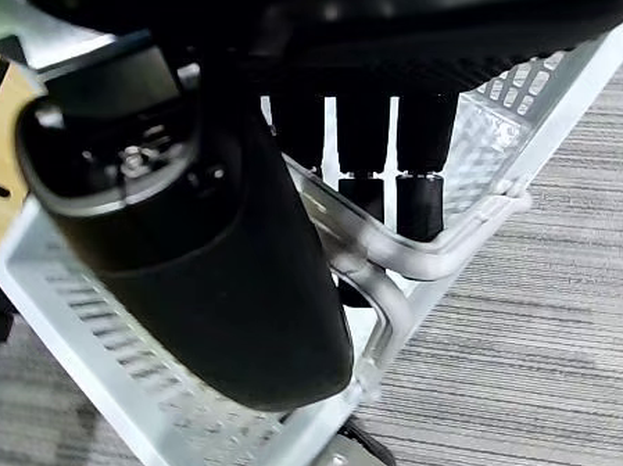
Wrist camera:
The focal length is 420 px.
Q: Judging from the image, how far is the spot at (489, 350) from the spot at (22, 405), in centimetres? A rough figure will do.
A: 68 cm
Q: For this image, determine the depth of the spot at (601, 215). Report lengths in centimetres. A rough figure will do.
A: 62 cm
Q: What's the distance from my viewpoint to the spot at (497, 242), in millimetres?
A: 629 mm
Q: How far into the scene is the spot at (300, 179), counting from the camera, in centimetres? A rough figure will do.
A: 10 cm
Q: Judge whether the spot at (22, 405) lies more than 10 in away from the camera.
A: yes
